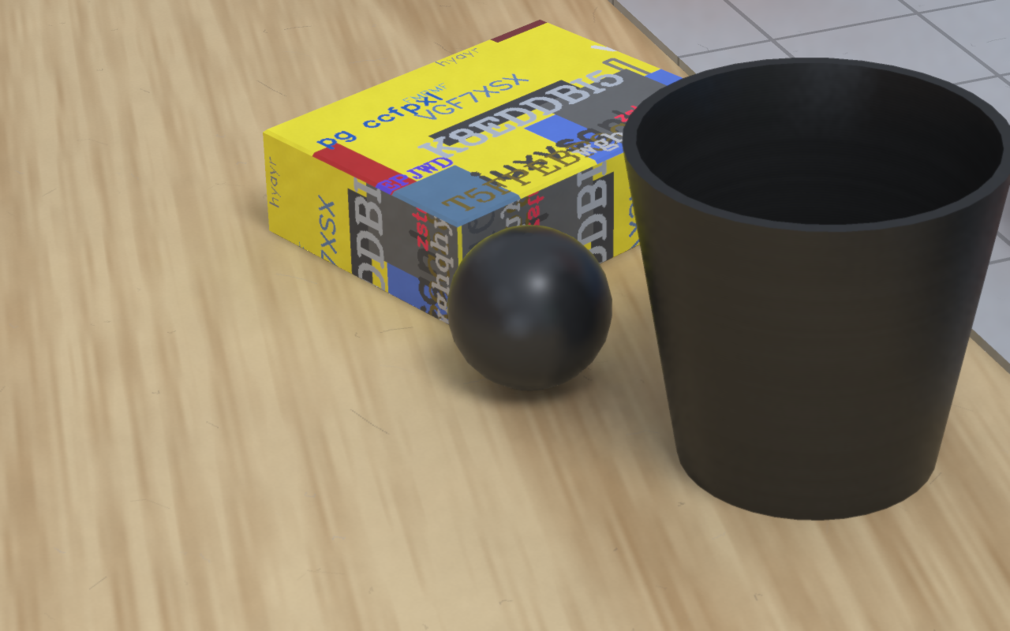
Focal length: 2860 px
Query: How much distance separates the camera from the cup located at [813, 314]?
Result: approximately 58.6 centimeters
Query: Give me the depth of the box located at [462, 160].
Result: approximately 71.1 centimeters
Query: What's the spatial distance between the cup located at [813, 314] and the ball located at [529, 308]?
Result: approximately 8.4 centimeters
Query: Estimate the camera's range to the ball located at [529, 308].
Result: approximately 64.8 centimeters
